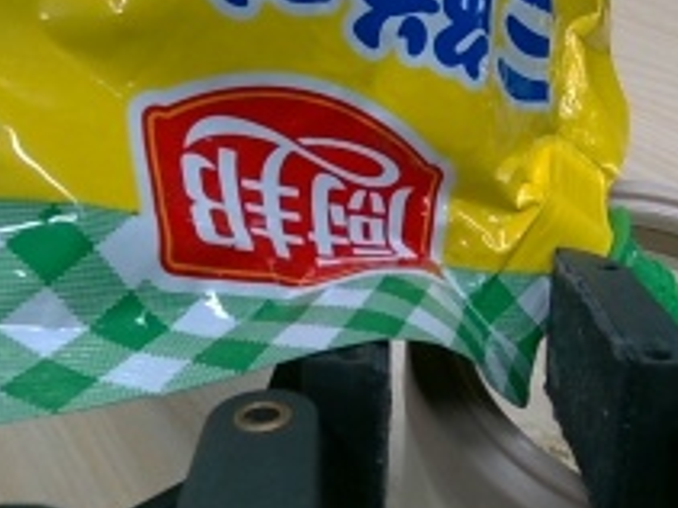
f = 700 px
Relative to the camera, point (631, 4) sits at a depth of 41.3 cm.
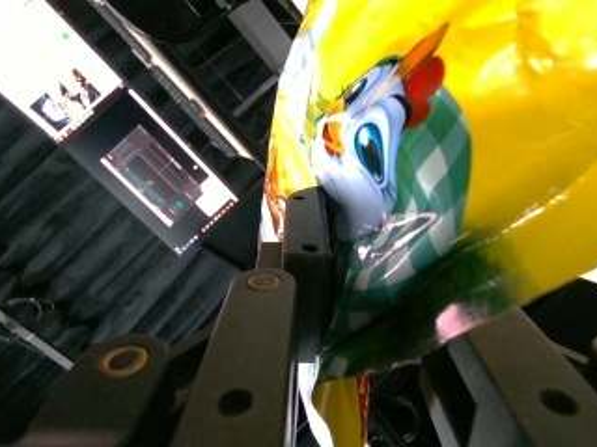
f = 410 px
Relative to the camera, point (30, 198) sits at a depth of 196.4 cm.
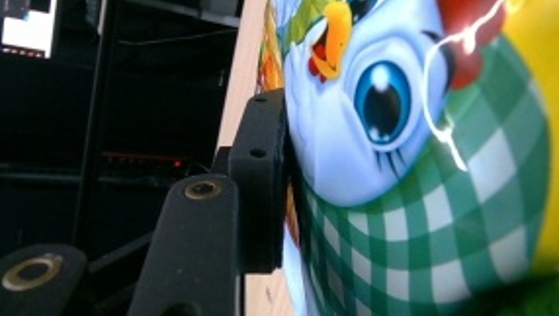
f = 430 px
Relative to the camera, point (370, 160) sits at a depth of 6.4 cm.
